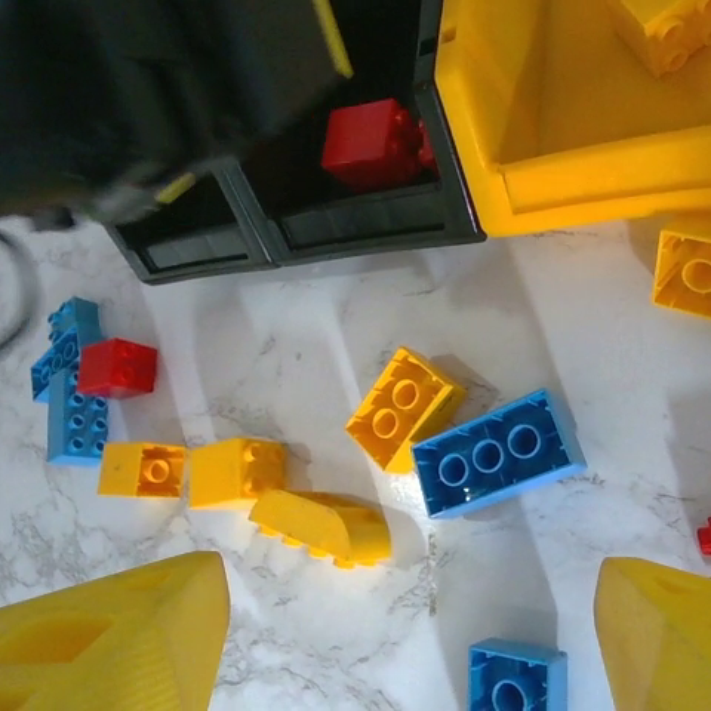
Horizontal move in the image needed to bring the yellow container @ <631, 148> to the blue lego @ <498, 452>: left.
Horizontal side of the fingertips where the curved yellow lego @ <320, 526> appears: left
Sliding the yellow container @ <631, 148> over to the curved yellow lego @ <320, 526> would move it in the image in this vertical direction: down.
